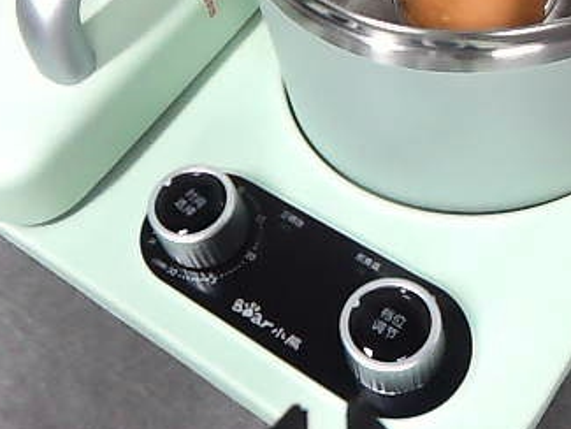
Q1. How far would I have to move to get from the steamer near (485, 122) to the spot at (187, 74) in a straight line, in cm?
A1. 14.4 centimetres

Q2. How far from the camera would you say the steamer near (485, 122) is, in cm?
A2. 23.9 centimetres

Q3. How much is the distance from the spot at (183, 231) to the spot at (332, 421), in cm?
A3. 8.5 centimetres

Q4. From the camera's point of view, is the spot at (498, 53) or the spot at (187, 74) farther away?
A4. the spot at (187, 74)

